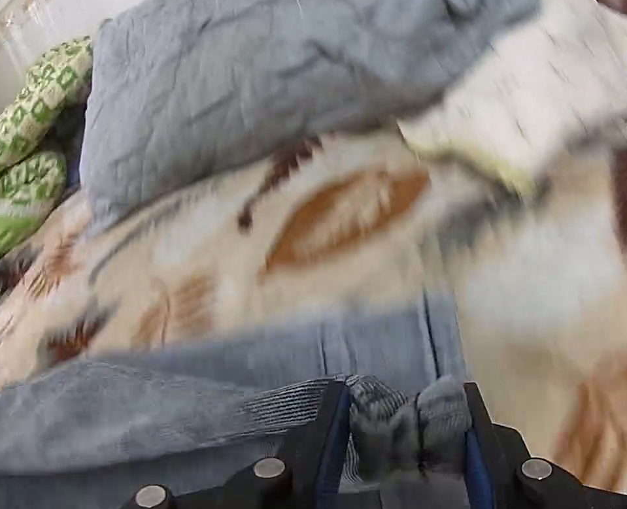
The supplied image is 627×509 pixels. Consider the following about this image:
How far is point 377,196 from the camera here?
36.0cm

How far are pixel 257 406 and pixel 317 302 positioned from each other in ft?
0.440

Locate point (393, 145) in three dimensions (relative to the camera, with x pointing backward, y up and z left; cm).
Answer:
(-41.2, 11.7, -8.1)

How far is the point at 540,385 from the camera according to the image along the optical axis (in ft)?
0.575

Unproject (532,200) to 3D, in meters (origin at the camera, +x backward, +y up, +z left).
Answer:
(-0.275, 0.044, -0.166)

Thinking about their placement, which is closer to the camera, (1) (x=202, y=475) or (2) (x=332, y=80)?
(1) (x=202, y=475)

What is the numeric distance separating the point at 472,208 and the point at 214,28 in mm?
399

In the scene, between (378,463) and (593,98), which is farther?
(593,98)

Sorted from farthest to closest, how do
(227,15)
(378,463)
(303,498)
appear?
1. (227,15)
2. (378,463)
3. (303,498)

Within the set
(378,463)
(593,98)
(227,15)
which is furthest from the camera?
(227,15)

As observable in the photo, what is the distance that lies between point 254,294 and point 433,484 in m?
0.223

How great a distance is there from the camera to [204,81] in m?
0.431

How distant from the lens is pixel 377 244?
1.029 feet

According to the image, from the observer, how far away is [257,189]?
0.441 m

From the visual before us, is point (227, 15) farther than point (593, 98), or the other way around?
point (227, 15)

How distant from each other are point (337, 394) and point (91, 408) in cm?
17.8

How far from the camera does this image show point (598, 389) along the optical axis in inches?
6.23

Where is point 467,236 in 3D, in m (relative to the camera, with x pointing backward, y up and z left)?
(-0.272, 0.014, -0.109)

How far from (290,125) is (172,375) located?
313mm

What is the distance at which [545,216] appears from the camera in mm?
262

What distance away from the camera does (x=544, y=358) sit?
18.5 cm

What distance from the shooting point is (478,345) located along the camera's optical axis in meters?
0.211

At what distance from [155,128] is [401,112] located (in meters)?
0.299
